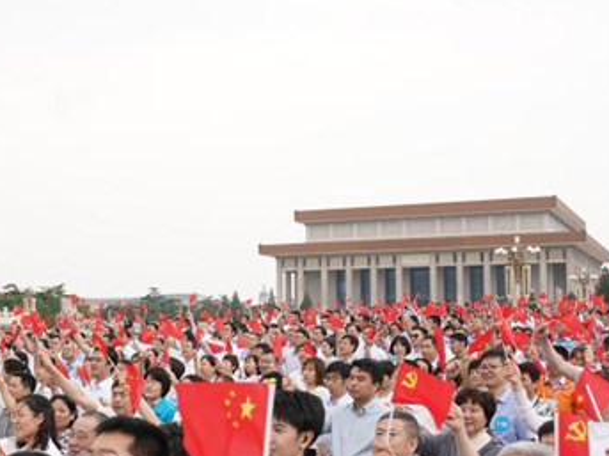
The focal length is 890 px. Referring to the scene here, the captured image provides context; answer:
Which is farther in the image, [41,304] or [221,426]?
[41,304]

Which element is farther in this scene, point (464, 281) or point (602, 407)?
point (464, 281)

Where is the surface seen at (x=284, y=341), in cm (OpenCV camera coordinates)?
(-31, 173, 1348)

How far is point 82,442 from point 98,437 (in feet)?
4.61

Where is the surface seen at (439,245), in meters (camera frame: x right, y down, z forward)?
(8.74, 1.28, 60.67)

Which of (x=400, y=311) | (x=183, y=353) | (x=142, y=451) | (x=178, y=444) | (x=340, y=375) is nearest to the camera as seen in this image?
(x=142, y=451)

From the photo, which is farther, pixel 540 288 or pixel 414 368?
pixel 540 288

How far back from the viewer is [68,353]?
12.3 meters

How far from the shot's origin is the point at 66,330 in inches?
590

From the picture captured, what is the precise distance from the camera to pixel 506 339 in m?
10.8

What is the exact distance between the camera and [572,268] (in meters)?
61.6

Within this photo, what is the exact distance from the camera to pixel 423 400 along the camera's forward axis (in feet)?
14.5

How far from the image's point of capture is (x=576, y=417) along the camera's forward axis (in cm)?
321

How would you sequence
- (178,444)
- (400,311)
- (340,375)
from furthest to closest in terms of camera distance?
(400,311) > (340,375) > (178,444)

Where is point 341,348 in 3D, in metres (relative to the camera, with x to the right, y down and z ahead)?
(0.44, 1.49, 10.99)

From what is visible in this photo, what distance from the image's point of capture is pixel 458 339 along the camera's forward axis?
11.8 metres

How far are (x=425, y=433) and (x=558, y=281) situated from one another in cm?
5779

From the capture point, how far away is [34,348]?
6.51 m

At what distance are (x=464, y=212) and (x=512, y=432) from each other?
185 ft

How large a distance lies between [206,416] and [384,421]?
71 centimetres

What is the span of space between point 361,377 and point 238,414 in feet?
9.63

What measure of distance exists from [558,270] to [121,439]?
199 ft

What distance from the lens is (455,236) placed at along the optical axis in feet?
201
